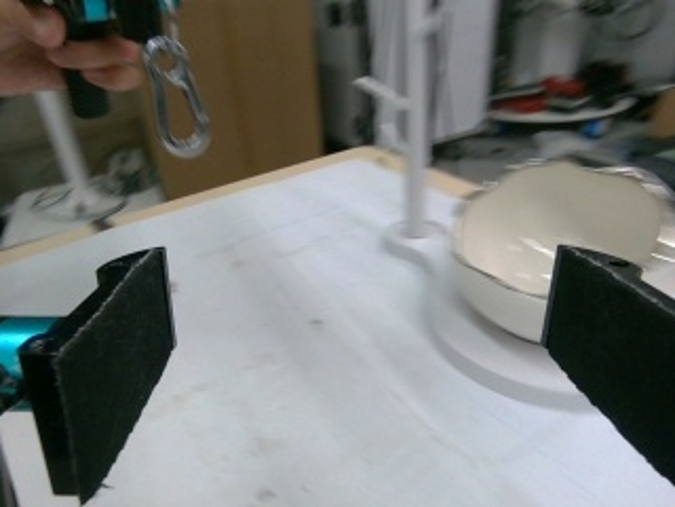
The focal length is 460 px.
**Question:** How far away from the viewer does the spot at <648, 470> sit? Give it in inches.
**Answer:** 9.6 inches

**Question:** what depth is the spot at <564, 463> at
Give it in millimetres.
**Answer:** 249 millimetres

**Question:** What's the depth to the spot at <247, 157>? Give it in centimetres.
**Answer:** 205.8 centimetres

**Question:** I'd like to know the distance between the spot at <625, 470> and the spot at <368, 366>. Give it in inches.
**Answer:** 6.0 inches

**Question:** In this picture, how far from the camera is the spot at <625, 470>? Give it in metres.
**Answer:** 0.244 metres

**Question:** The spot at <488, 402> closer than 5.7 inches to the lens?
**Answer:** no

